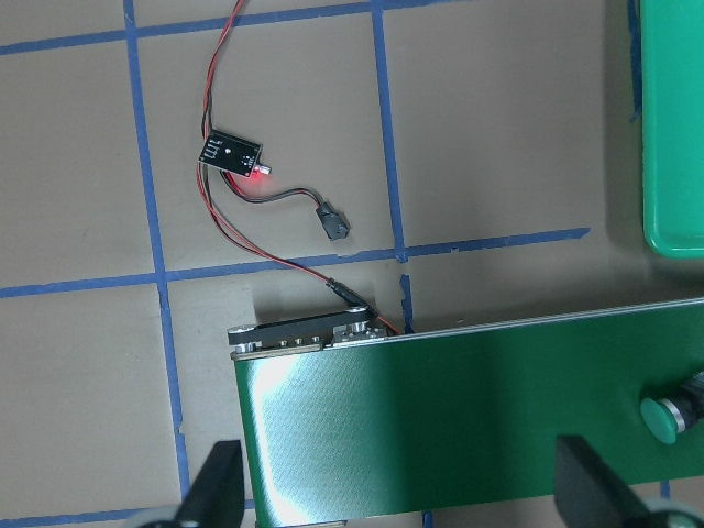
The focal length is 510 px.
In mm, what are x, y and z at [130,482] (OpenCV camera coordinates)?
(-229, 220, 519)

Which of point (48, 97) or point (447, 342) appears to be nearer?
point (447, 342)

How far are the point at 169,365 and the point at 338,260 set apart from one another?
0.20 meters

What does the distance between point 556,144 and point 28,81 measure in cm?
52.1

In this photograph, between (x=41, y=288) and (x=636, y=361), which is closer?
(x=636, y=361)

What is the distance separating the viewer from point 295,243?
503 mm

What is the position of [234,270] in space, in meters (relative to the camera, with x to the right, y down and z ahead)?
(-0.119, 0.004, 0.505)

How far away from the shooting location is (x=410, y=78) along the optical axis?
1.620 feet

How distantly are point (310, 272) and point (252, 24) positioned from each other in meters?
0.25

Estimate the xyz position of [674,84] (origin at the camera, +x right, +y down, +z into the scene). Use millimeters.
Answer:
(307, -175, 488)

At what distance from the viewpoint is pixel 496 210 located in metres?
0.50

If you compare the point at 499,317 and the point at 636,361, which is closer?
the point at 636,361

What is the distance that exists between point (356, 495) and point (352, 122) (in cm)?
34.2

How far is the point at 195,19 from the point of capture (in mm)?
494

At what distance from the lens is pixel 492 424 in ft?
1.43

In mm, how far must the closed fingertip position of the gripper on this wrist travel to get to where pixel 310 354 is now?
279

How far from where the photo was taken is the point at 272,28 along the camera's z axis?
493 mm

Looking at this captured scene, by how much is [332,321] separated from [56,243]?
0.955ft

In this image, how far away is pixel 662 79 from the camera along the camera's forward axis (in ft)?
1.60

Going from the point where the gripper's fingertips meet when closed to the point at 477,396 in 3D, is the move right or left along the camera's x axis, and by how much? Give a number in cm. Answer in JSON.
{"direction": "right", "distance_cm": 9.2}

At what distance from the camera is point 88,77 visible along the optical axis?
0.50 metres

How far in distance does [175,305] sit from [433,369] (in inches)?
10.30

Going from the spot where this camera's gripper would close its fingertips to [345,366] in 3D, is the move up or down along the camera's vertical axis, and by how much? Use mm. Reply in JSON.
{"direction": "down", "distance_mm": 28}

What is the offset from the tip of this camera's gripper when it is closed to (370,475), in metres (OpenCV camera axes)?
(0.000, 0.122, 0.277)

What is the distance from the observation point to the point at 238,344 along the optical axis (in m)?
0.44
